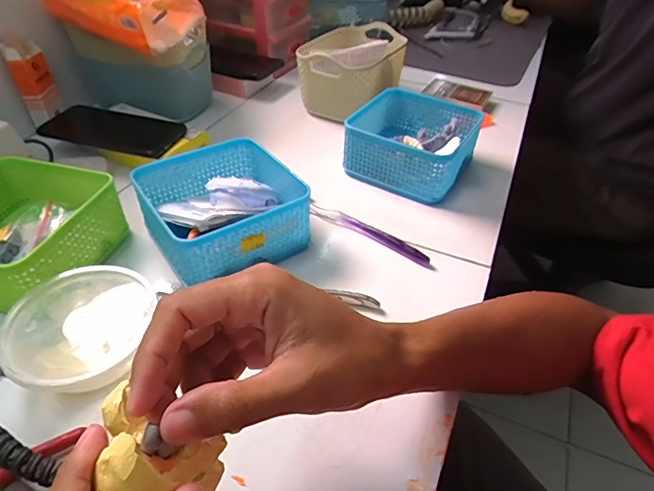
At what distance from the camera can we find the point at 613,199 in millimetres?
877

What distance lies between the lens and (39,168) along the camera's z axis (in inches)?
16.99

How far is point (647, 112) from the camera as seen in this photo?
2.536ft

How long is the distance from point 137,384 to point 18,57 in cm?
51.4

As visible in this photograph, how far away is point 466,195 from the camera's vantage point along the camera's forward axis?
0.526 metres

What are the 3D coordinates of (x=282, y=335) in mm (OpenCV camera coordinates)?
(-20, 41, 205)

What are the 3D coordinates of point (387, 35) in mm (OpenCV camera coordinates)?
(91, -316, 675)

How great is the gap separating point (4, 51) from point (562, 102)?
3.191 ft

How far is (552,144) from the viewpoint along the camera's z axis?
0.965 meters

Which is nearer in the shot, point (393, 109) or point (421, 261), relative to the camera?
point (421, 261)

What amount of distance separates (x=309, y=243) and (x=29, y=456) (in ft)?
0.879

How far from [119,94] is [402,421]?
561 millimetres

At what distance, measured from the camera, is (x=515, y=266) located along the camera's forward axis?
1.375 m

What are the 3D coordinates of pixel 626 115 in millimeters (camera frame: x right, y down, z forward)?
(536, -232, 802)

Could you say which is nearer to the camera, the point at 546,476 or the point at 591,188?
the point at 591,188

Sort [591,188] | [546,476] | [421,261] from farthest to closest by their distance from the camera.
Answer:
[546,476] → [591,188] → [421,261]

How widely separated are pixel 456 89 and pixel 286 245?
0.434 m

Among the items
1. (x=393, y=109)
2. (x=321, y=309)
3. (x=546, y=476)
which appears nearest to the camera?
(x=321, y=309)

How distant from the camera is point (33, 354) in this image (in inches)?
11.79

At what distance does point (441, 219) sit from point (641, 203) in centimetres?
60.8

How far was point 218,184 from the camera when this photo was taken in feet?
1.401

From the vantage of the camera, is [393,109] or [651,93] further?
[651,93]

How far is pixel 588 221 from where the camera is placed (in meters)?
0.917
